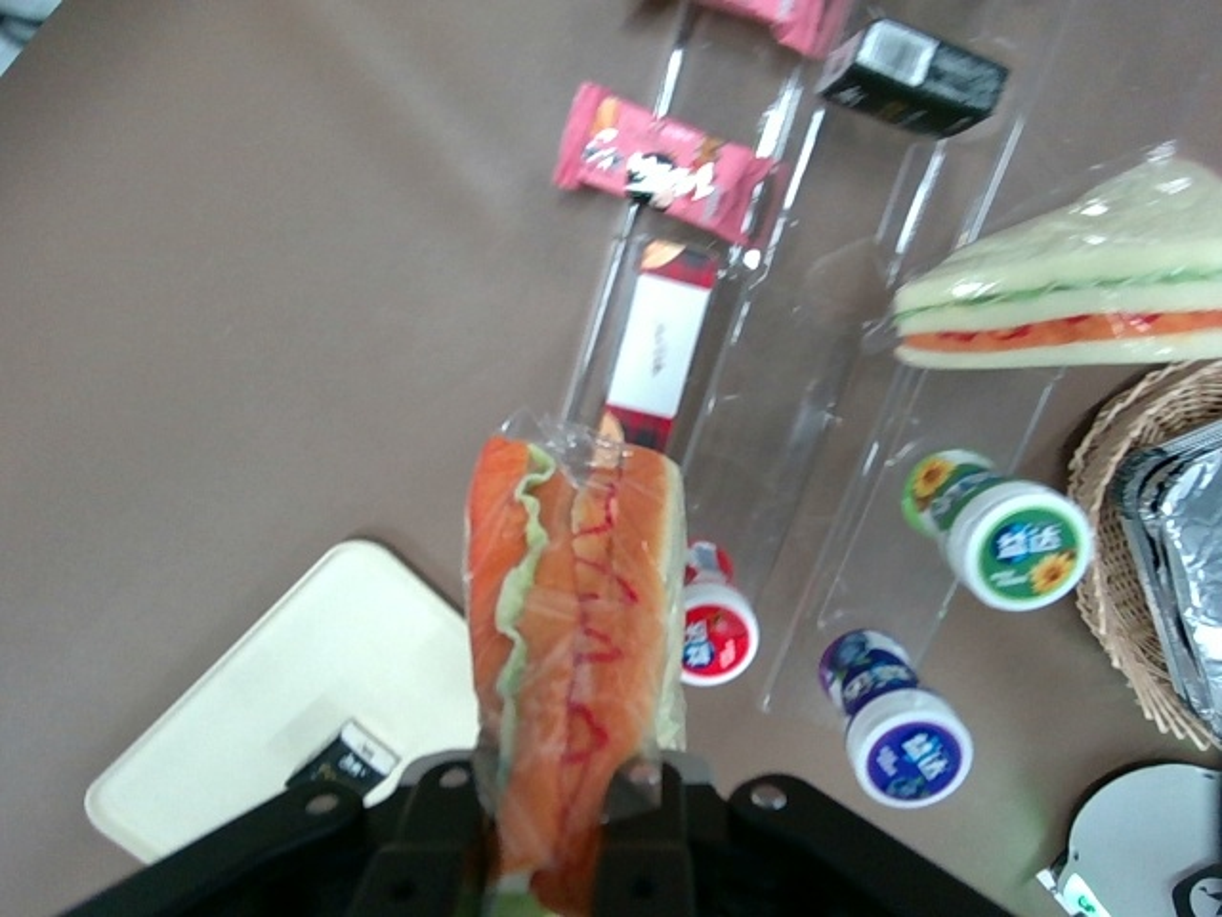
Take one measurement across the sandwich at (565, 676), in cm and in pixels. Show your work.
Physical size: about 3.3 cm
Edge pixels: (474, 675), (678, 679)
Apparent size = sqrt((678 - 474)^2 + (679 - 675)^2) = 204 px
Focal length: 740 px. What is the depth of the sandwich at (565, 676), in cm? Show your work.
Distance from the camera = focal length * physical size / apparent size = 740 * 3.3 / 204 = 12.0 cm
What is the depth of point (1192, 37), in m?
0.46
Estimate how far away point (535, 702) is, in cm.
10.9
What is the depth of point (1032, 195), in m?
0.49
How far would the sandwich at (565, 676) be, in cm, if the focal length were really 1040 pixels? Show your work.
Distance from the camera = focal length * physical size / apparent size = 1040 * 3.3 / 204 = 16.8 cm
